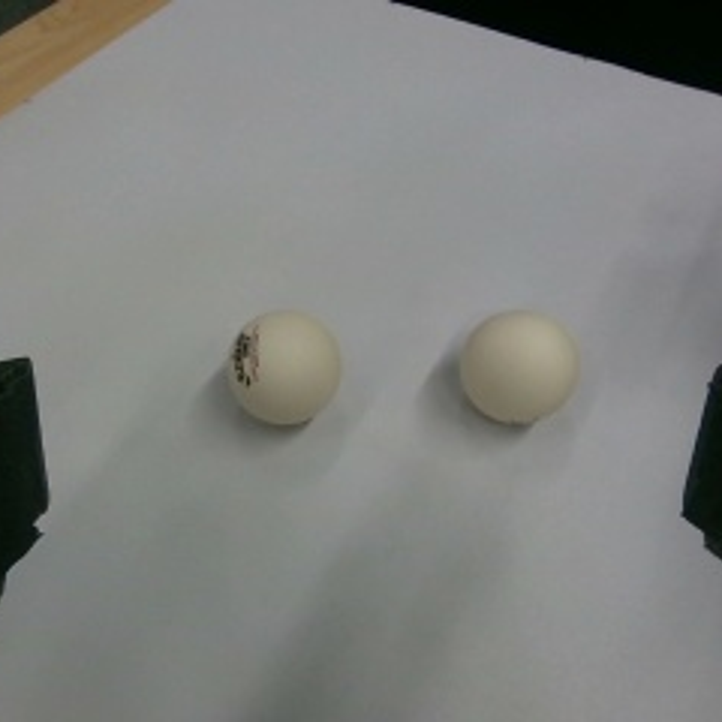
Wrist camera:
How wide do my fingers need to spread to hold the white ball at (x=284, y=356)? Answer: approximately 3.7 cm
Estimate depth: the white ball at (x=284, y=356). Answer: approximately 21.4 cm
